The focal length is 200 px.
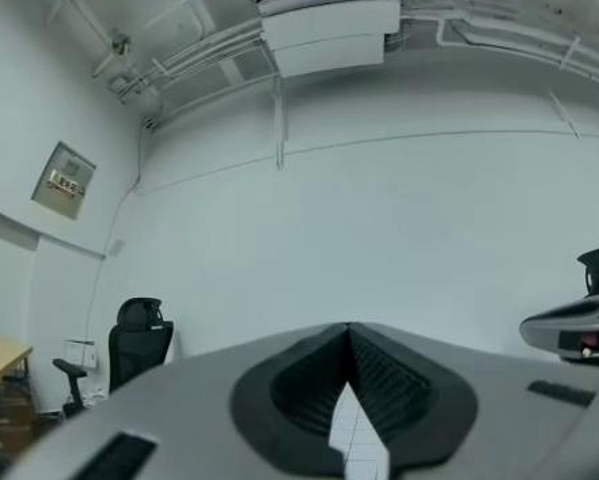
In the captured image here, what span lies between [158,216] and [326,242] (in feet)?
4.630

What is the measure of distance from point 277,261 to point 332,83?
5.235ft

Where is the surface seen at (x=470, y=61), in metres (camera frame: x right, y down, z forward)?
(1.618, -1.801, 1.144)

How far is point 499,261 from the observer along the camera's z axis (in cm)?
74.5

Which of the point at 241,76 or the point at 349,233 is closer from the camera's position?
the point at 349,233

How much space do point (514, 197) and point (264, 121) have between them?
6.159ft

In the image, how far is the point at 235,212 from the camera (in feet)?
4.344

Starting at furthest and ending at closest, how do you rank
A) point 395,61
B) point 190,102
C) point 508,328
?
point 190,102 > point 395,61 > point 508,328

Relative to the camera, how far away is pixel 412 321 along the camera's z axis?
2.737 ft

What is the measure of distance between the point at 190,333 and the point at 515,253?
191.1cm

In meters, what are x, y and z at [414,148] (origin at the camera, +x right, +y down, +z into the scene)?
(0.705, -0.573, 1.067)

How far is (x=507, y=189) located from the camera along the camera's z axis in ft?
2.638

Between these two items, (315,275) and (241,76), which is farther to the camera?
(241,76)

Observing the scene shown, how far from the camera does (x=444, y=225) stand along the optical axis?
35.24 inches

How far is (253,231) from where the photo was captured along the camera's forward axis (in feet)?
4.065

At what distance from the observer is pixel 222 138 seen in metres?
1.631

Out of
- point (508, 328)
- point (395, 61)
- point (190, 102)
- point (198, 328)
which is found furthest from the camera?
point (190, 102)

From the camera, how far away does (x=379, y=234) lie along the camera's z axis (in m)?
0.998

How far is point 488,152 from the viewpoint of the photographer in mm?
896

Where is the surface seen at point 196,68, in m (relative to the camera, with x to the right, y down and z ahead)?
(-1.013, -1.492, 1.463)

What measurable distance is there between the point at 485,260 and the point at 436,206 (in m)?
0.395

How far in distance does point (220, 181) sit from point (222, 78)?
118.8 cm

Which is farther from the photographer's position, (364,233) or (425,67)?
(425,67)
